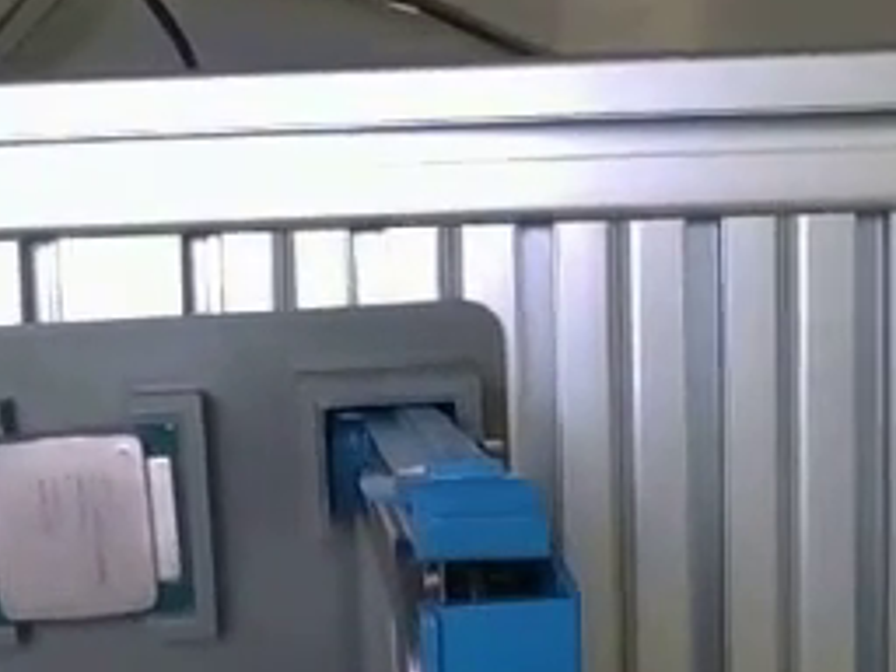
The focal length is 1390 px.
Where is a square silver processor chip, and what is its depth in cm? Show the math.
Position in the image: (64, 544)
Endpoints: (54, 440), (71, 618)
Span in the image = √((71 - 54)² + (618 - 440)²) = 179 px
Real span ≈ 4.2 cm
Depth = focal length · real span / span in the image = 1390 · 4.2 / 179 = 32.6 cm
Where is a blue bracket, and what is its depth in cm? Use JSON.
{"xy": [498, 610], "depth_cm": 17.9}
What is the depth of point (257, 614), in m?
0.332
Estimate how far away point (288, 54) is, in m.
1.117
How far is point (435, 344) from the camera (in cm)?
33.1
